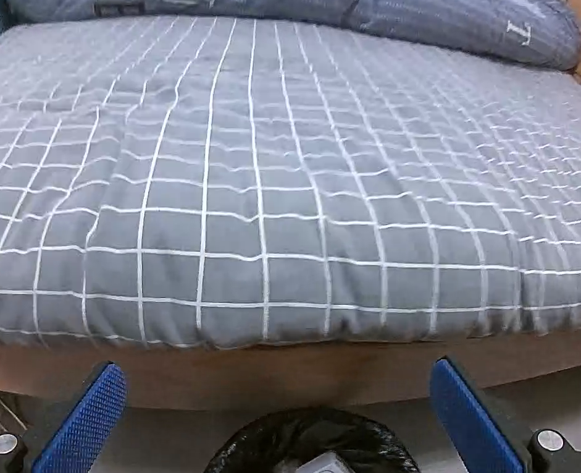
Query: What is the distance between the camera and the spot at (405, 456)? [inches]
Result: Around 16.1 inches
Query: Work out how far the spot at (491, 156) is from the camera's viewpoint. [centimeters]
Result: Around 45.7 centimeters
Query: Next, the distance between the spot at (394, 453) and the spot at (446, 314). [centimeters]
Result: Around 24.2 centimeters
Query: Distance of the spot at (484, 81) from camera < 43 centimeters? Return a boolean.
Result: False
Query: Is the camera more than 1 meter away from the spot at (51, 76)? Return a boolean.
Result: False
